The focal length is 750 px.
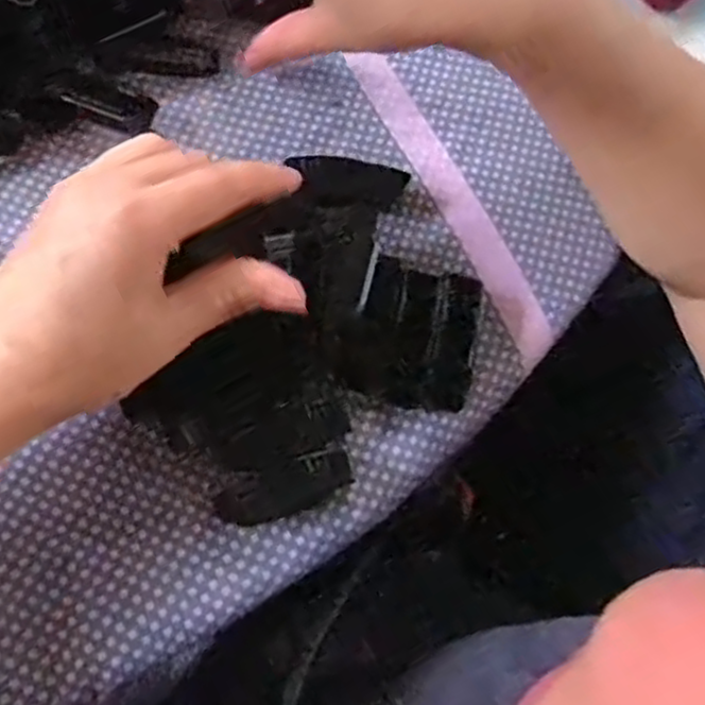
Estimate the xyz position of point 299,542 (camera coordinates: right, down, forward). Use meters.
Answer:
(-0.022, 0.069, 0.303)

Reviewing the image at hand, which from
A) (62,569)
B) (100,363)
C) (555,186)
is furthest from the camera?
(555,186)

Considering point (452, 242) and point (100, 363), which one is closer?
point (100, 363)

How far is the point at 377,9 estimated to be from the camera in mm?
264

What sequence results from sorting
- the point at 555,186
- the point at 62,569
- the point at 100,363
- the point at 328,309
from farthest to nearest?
1. the point at 555,186
2. the point at 328,309
3. the point at 62,569
4. the point at 100,363

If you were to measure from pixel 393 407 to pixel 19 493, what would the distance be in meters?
0.15

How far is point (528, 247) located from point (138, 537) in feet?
0.66

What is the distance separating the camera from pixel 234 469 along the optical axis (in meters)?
0.30

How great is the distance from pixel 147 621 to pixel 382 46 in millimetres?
229

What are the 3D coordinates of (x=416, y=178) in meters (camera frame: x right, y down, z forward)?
(0.028, -0.078, 0.336)

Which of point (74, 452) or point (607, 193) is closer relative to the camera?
point (74, 452)

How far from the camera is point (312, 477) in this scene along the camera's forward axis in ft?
1.01

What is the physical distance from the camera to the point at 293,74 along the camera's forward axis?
33.3 cm

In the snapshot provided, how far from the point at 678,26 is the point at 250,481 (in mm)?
305

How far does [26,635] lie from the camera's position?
278 mm

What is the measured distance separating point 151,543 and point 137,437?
38 mm

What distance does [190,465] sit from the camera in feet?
0.98

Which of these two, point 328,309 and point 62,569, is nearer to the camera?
point 62,569

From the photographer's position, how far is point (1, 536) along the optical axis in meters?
0.28

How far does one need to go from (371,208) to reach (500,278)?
64mm

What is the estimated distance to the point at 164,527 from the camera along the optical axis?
293 mm

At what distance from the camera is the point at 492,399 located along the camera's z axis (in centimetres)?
32.8

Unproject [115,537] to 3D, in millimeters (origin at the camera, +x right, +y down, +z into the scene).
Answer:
(-89, 67, 288)
